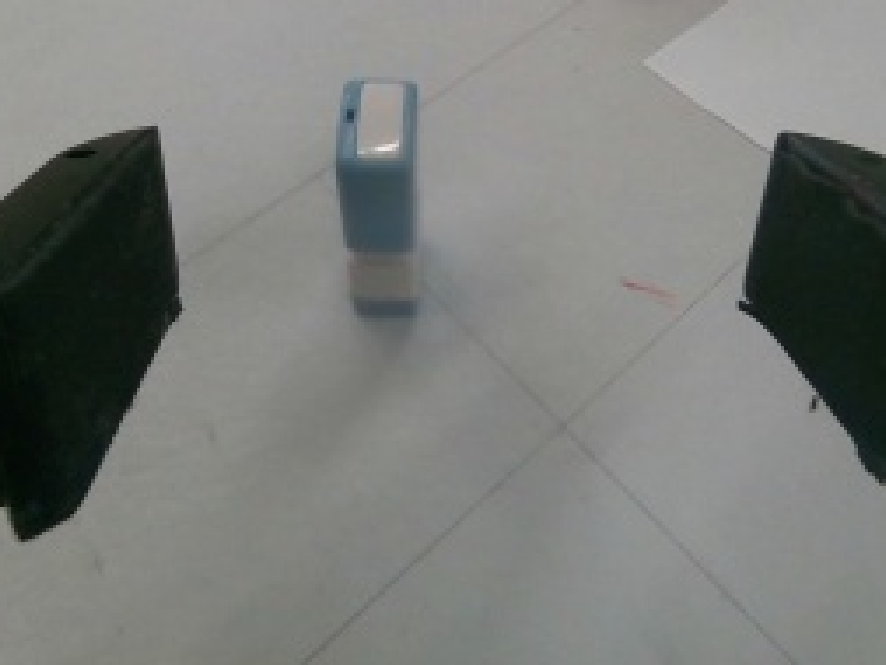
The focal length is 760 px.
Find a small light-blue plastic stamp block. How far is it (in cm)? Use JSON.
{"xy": [372, 194], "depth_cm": 14.1}
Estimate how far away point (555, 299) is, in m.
0.18
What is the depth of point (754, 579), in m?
0.15
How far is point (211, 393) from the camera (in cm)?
17.4
